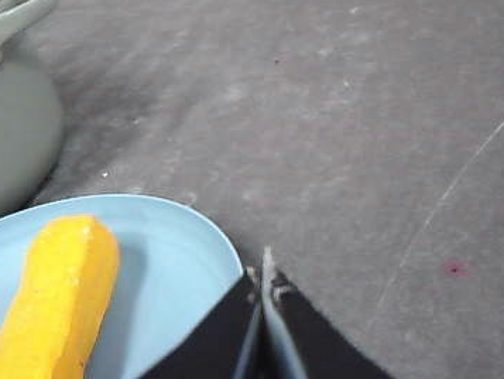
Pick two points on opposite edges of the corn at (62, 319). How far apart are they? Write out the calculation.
Actual size ≈ 3.9 cm
Edge pixels: (11, 303), (99, 331)
Apparent size = √((99 − 11)² + (331 − 303)²) = 92 px
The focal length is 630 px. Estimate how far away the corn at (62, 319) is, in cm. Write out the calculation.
Depth = focal length × actual size ÷ apparent size = 630 × 3.9 ÷ 92 = 26.7 cm
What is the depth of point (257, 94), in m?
0.47
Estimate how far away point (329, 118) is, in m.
0.42
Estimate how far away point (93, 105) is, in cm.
51.6
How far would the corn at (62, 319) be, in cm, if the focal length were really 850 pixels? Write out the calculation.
Depth = focal length × actual size ÷ apparent size = 850 × 3.9 ÷ 92 = 36.0 cm
